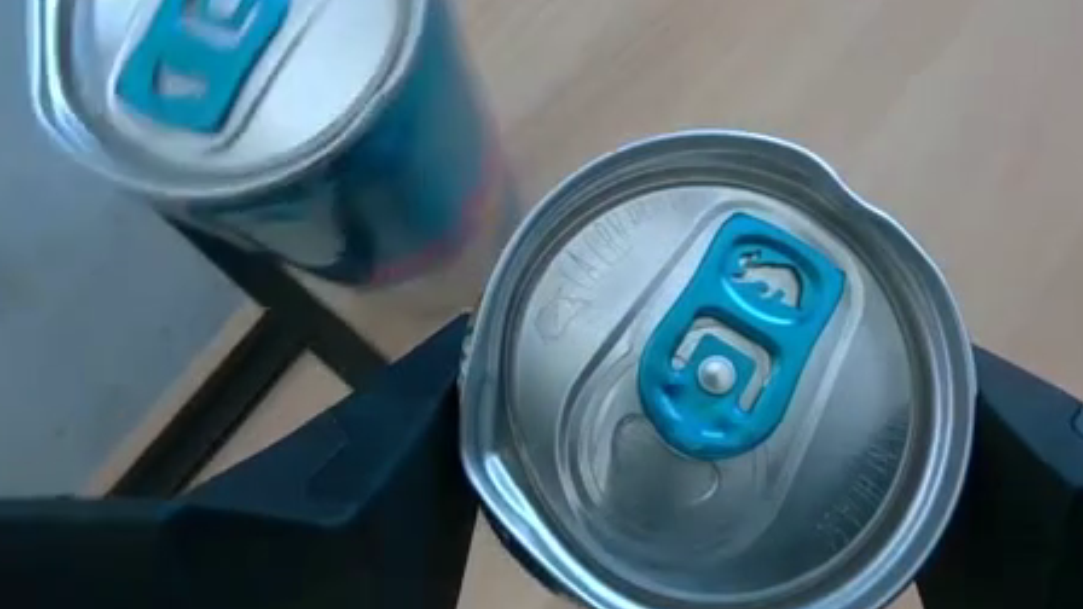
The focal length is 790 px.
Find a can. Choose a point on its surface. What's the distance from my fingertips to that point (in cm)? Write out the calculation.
Where the fingertips would meet: at (657, 345), depth ≈ 11.0 cm
Can: at (719, 370), depth ≈ 8.3 cm
Forward = object depth − fingertip depth = 8.3 − 11.0 = -2.7 cm
Right of the fingertips ≈ 0.4 cm
Down from the fingertips ≈ -0.2 cm
Distance = √(forward² + right² + down²) = √((-2.7)² + 0.4² + (-0.2)²) = 2.7 cm
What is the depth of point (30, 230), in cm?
120.7
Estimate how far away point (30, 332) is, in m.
1.165
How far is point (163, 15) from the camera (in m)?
0.093
